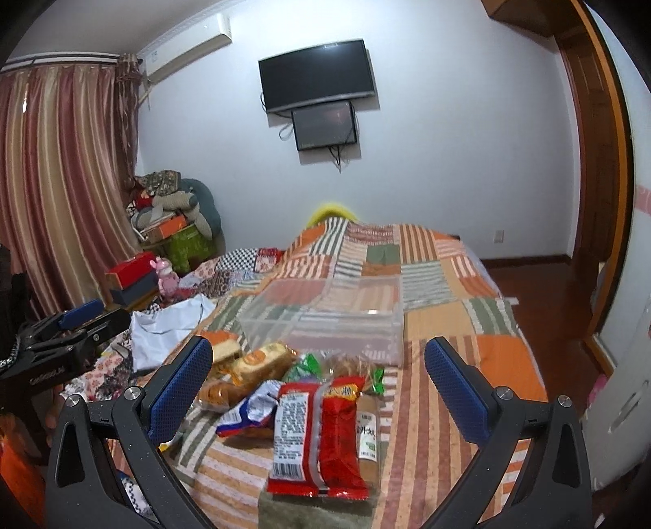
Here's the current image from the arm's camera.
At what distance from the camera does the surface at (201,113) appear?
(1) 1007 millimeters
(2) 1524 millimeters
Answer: (2) 1524 millimeters
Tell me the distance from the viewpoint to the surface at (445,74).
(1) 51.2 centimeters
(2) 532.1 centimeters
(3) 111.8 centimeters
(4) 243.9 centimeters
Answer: (3) 111.8 centimeters
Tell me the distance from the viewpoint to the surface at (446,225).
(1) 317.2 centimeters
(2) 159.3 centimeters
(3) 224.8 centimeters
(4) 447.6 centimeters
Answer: (2) 159.3 centimeters
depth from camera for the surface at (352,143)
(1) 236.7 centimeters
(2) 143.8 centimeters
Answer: (2) 143.8 centimeters
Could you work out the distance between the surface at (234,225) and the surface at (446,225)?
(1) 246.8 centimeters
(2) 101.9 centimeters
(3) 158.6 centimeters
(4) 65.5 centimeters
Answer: (3) 158.6 centimeters
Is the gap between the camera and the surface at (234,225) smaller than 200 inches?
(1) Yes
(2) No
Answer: (1) Yes
